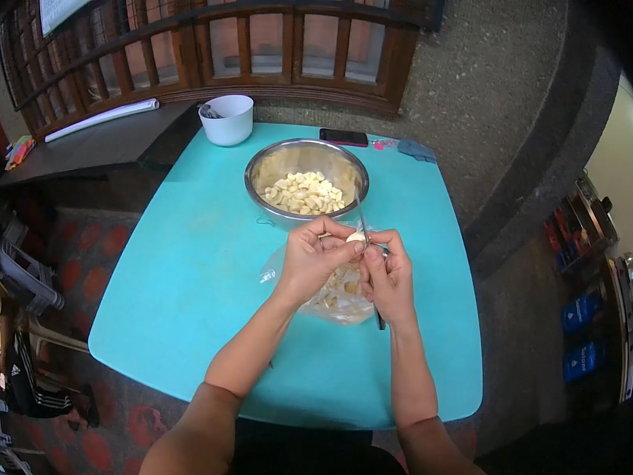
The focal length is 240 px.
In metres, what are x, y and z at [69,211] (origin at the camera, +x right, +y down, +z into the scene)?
(-2.198, -0.261, 1.307)

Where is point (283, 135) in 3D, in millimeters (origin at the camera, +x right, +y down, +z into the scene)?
(-111, -358, 793)

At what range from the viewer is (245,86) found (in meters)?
0.703

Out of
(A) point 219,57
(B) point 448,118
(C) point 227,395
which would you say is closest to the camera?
(C) point 227,395

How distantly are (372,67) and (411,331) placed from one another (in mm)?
1046

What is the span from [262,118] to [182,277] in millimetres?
672

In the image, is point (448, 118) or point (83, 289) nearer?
point (448, 118)

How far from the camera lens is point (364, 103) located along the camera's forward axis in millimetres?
739

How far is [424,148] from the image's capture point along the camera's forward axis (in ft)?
2.545

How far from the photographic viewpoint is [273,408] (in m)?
0.338

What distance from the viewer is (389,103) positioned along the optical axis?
68.8cm

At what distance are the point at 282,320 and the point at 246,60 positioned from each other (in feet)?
2.583

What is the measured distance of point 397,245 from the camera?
0.923 feet

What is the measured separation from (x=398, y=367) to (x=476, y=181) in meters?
1.001

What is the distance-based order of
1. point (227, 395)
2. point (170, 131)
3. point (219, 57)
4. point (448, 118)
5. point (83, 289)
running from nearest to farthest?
point (227, 395) < point (170, 131) < point (448, 118) < point (219, 57) < point (83, 289)

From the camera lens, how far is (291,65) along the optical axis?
2.071 feet

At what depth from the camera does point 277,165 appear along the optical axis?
1.638 feet

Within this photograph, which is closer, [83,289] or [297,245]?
[297,245]

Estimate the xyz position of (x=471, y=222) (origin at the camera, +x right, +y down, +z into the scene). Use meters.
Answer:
(0.842, -0.085, 1.121)

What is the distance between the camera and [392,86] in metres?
0.648

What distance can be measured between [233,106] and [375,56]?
2.183 feet

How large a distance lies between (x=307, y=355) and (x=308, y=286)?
0.681 ft

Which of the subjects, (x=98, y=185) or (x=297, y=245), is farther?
(x=98, y=185)
